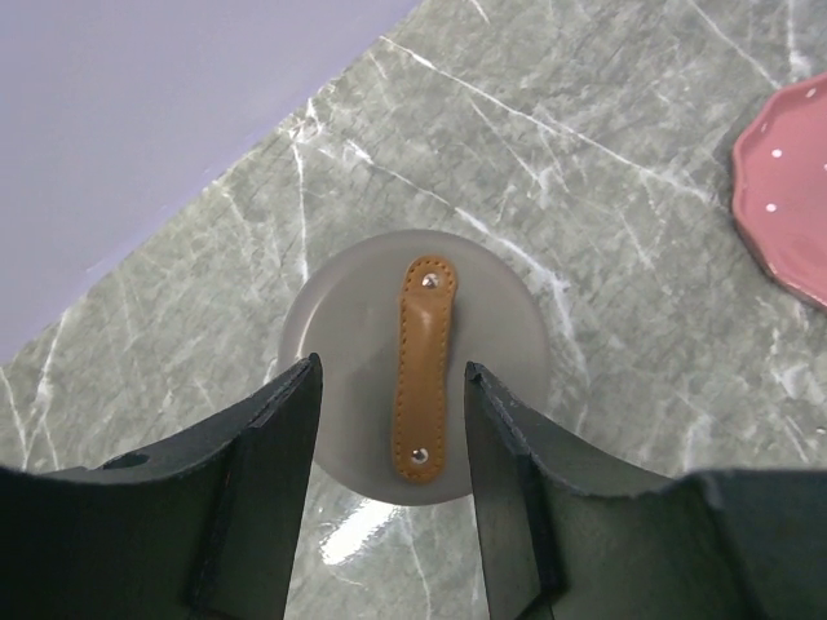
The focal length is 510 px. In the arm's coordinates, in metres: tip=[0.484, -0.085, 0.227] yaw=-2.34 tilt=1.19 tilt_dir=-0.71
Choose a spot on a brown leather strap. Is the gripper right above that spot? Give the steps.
Brown leather strap: pixel (429, 289)
Where the gripper would land: (407, 390)
Offset right in the picture ≈ 0.008 m
Offset up in the picture ≈ 0.035 m
Picture right, in the arm's axes = (cos(yaw), sin(yaw)) = (cos(-2.34), sin(-2.34)) = (-0.696, -0.718)
Picture up, in the arm's axes = (-sin(yaw), cos(yaw)) = (0.718, -0.696)
Move = offset right * picture right + offset up * picture up = 0.008 * (-0.696, -0.718) + 0.035 * (0.718, -0.696) = (0.020, -0.030) m
Target = tip + move = (0.484, -0.085) + (0.020, -0.030) = (0.504, -0.115) m
Length of the move = sqrt(0.020^2 + (-0.030)^2) = 0.036 m
Lined up (within 0.02 m)? 0.036 >= 0.02, so no
